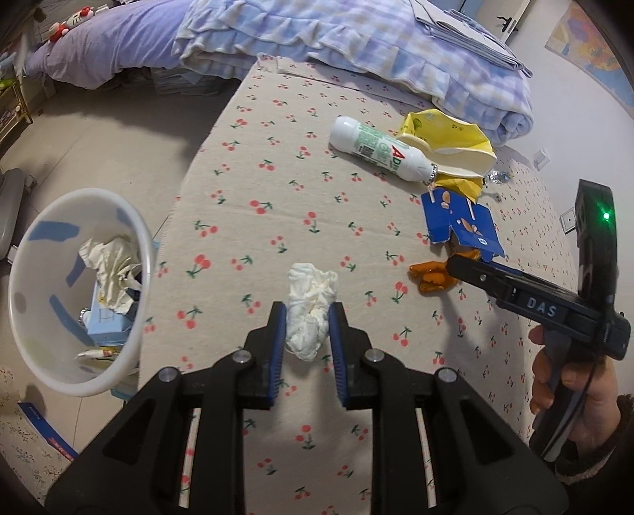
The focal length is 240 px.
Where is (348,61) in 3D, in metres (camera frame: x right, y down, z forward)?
(0.063, -0.284, 0.286)

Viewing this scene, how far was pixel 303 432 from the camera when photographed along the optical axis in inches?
4.83

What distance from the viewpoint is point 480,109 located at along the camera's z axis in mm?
284

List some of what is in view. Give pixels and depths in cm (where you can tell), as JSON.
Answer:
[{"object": "cherry-print sheet", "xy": [254, 167], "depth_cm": 20.1}, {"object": "white bottle", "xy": [381, 149], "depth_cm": 21.3}, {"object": "white bin", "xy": [79, 293]}, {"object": "crumpled white tissue", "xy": [311, 313], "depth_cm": 11.7}, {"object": "yellow carton", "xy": [447, 138], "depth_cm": 23.9}, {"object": "flattened blue box", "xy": [459, 225], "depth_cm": 20.7}]

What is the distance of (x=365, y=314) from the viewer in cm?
16.7

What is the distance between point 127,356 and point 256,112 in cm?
26.1

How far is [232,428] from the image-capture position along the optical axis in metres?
0.046

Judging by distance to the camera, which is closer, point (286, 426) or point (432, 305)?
point (286, 426)

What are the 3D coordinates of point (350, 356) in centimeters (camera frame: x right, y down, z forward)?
(1.5, 3.7, 7.8)

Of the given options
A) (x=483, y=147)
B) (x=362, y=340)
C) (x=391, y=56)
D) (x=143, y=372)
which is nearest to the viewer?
(x=362, y=340)

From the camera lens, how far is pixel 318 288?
12.4 cm

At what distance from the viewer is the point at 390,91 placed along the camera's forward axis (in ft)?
1.048

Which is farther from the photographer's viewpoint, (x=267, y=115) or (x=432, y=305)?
(x=267, y=115)

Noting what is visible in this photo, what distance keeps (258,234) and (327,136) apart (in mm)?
142

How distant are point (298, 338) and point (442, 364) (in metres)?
0.138

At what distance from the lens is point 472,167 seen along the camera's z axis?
232 mm

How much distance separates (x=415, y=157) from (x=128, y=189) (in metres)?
0.632

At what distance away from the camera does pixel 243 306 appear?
15.1cm
